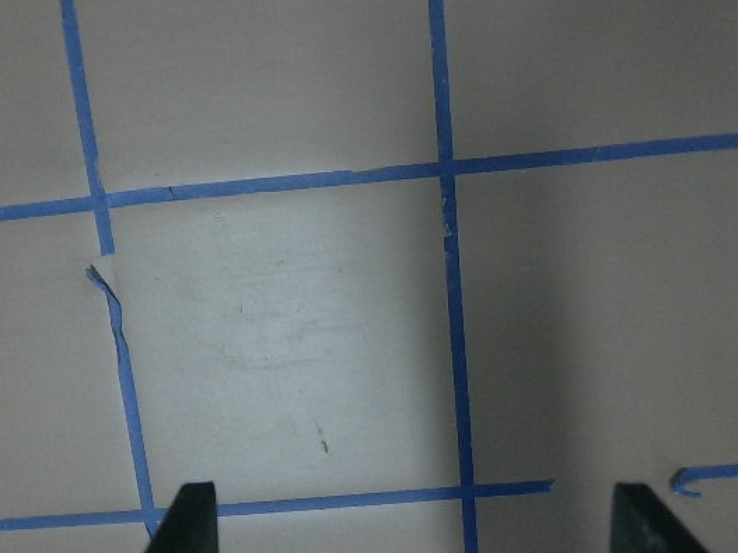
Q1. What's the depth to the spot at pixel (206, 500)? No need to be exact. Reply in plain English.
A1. 0.14 meters.

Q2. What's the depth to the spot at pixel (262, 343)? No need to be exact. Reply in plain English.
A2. 0.47 meters.

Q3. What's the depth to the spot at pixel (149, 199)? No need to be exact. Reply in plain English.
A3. 0.45 meters.

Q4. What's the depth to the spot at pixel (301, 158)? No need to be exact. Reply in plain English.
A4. 0.44 meters.

